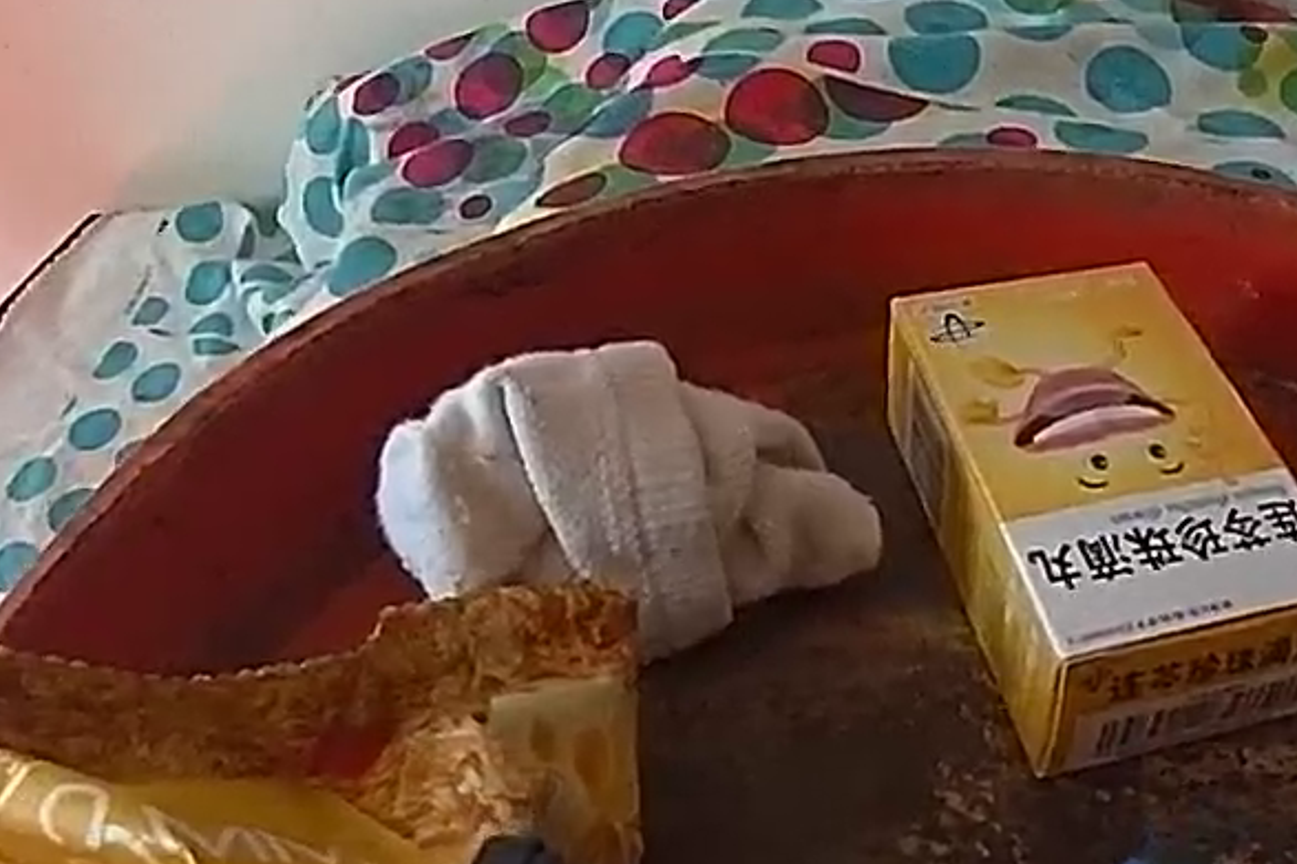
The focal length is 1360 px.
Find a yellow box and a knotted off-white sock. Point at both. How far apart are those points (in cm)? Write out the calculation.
Yellow box: at (1116, 546), depth ≈ 19.7 cm
Knotted off-white sock: at (617, 487), depth ≈ 19.3 cm
Gap in the image plane ≈ 7.3 cm
Depth gap = 19.7 - 19.3 = 0.4 cm
Straight-line distance = √(gap in the image plane² + depth gap²) = √(7.3² + 0.4²) = 7.3 cm
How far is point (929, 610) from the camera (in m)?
0.227
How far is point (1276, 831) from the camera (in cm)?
19.6
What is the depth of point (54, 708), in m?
0.135
